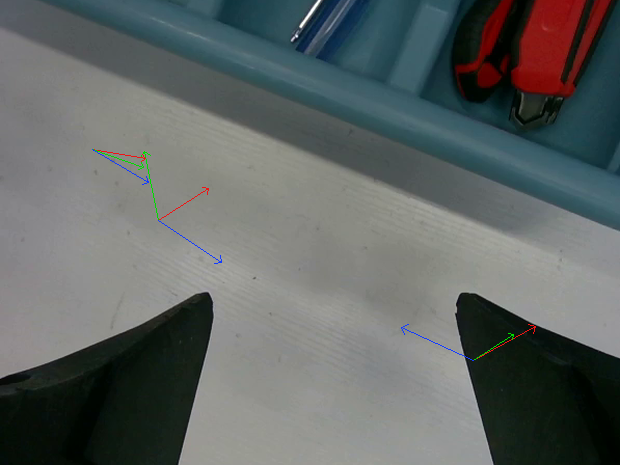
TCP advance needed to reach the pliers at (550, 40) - 13.4 centimetres.
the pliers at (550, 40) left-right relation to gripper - Right.
